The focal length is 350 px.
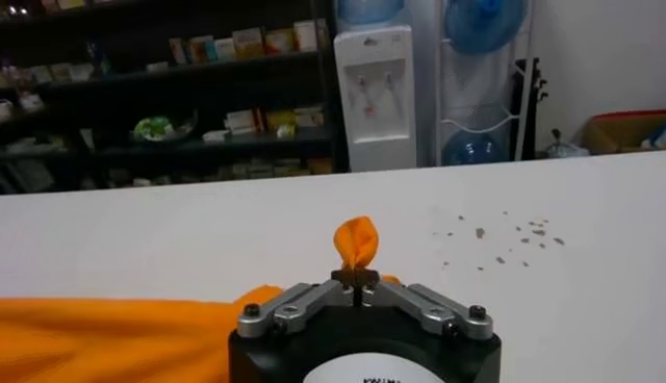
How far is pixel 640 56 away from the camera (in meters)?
1.466

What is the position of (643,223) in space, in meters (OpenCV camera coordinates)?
(0.292, 0.027, 0.325)

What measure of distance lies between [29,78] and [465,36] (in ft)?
7.650

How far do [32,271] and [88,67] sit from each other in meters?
1.866

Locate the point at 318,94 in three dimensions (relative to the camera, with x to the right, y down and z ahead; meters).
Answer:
(-0.091, -0.516, 1.761)

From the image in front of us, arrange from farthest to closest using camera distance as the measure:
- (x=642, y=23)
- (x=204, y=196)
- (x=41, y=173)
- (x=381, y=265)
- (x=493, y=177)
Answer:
1. (x=41, y=173)
2. (x=642, y=23)
3. (x=204, y=196)
4. (x=493, y=177)
5. (x=381, y=265)

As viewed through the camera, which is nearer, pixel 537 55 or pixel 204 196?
pixel 204 196

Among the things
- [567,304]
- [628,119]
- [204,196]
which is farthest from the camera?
[628,119]

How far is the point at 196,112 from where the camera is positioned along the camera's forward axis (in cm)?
191.4

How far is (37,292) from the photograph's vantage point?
0.375 metres

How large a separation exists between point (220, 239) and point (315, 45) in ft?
4.039

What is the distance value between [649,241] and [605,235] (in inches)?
1.25

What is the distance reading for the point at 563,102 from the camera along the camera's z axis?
5.256 ft

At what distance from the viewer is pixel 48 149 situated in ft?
6.841

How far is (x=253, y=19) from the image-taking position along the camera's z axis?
1670mm

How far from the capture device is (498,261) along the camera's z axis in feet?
1.024

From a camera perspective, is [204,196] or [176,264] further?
[204,196]

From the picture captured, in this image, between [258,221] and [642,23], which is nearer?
[258,221]

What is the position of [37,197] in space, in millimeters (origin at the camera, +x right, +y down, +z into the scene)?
(-537, 4, 614)

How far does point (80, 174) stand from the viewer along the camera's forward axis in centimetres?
226.7

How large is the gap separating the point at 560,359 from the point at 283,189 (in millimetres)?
368

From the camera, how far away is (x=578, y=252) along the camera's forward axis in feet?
1.007

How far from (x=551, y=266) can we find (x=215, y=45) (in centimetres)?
174.8
